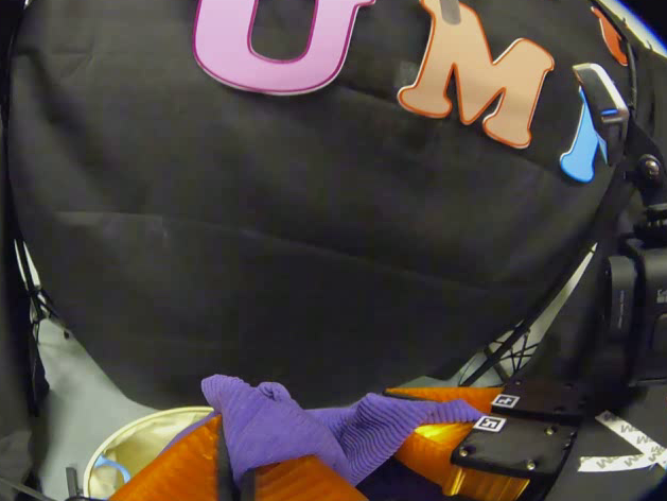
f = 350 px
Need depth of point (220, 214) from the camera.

49.1 cm

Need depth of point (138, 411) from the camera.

59.6 cm

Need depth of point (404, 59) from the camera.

45.1 cm

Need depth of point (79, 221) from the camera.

41.5 cm

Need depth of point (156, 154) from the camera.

41.4 cm

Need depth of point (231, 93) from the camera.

40.8 cm

